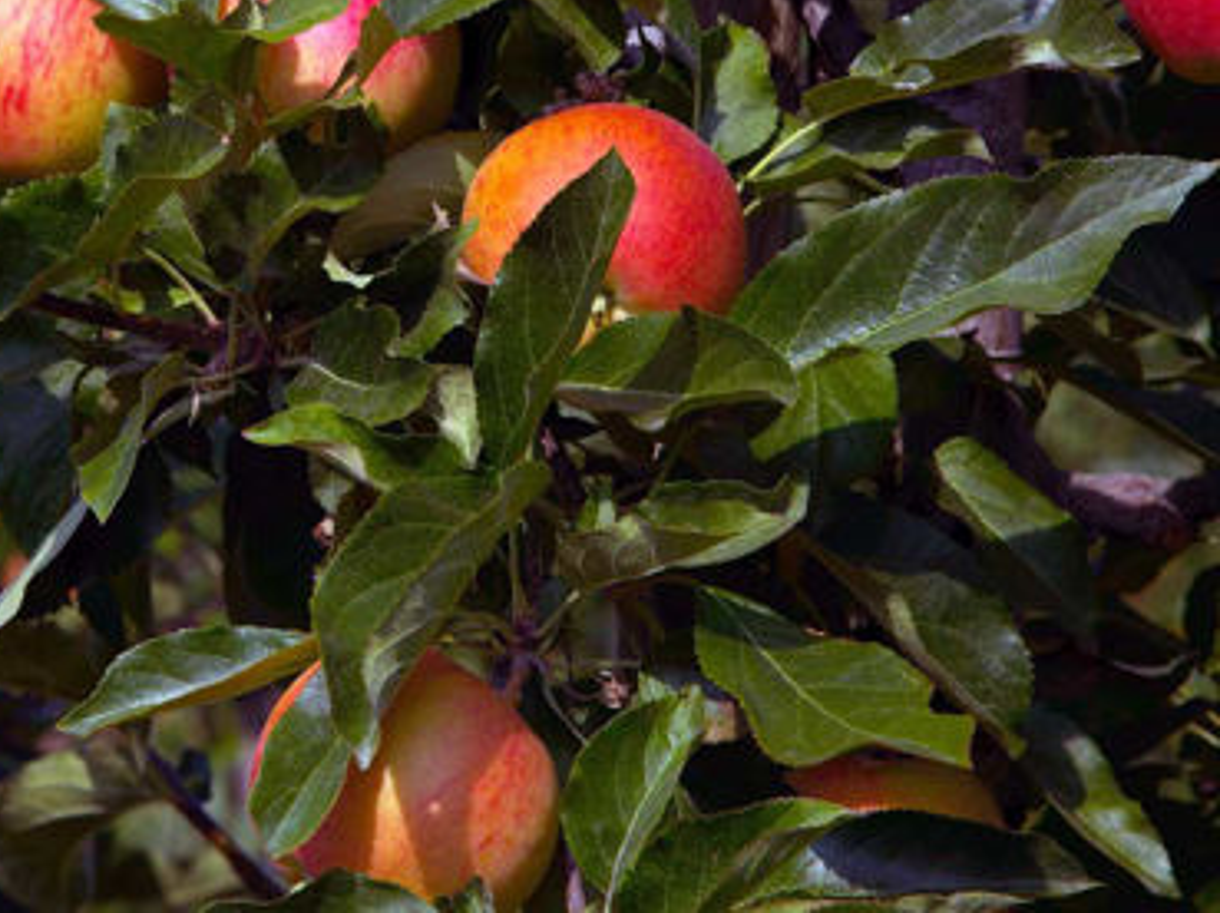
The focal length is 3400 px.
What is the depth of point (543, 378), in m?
0.759
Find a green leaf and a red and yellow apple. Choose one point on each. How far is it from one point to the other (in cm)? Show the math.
Green leaf: at (960, 253), depth ≈ 80.4 cm
Red and yellow apple: at (441, 792), depth ≈ 77.1 cm
Gap in the image plane ≈ 17.1 cm
Depth gap = 80.4 - 77.1 = 3.3 cm
Distance = √(gap in the image plane² + depth gap²) = √(17.1² + 3.3²) = 17.4 cm
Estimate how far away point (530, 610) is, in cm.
81.2
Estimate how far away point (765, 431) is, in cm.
82.1
